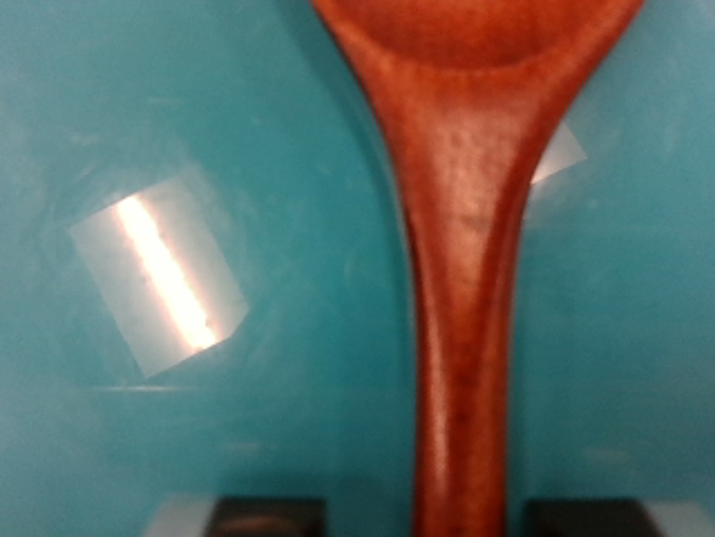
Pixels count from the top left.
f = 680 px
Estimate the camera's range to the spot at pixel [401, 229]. approx. 2.8 inches
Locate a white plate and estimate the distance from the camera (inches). white plate not found
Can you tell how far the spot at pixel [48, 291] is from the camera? approx. 2.8 inches
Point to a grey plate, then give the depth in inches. not in the image
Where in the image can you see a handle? [465, 269]
